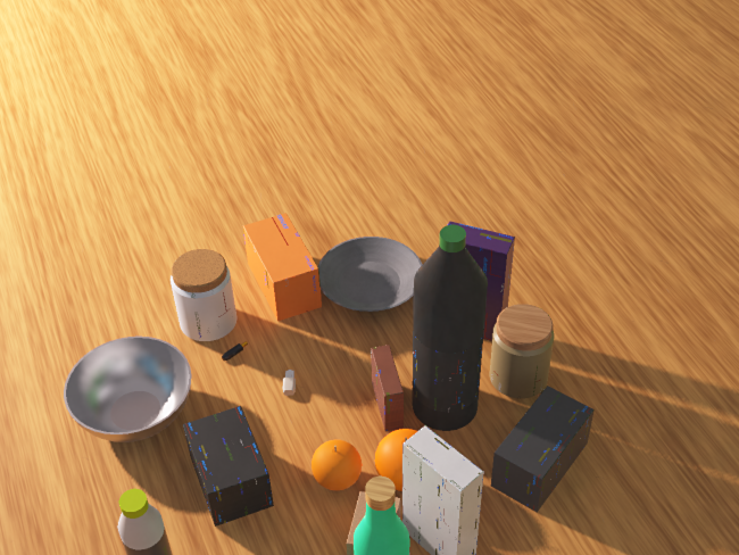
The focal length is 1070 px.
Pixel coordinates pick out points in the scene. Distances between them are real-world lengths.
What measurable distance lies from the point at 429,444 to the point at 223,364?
1.388ft

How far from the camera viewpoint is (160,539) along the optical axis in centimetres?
119.6

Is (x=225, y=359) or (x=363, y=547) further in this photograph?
(x=225, y=359)

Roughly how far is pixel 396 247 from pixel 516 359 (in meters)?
0.327

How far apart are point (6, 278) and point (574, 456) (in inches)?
35.05

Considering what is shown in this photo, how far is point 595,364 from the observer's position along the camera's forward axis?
1481mm

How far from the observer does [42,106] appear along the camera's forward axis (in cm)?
194.7

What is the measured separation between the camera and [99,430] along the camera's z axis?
1.341 meters

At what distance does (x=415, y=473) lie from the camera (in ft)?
3.909

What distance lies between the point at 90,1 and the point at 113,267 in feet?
2.683

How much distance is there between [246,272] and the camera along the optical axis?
1626mm

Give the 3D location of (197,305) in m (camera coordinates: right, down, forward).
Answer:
(-0.237, 0.038, 1.466)

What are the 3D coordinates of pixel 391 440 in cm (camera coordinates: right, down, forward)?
(2.7, 20.1, 131.2)

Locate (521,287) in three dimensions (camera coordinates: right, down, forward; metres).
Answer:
(0.226, 0.014, 1.591)

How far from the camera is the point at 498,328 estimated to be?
1383 mm

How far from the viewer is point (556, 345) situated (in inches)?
59.36

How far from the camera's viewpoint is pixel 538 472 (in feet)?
4.164

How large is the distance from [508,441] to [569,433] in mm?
75

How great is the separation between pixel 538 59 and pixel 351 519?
1057 millimetres
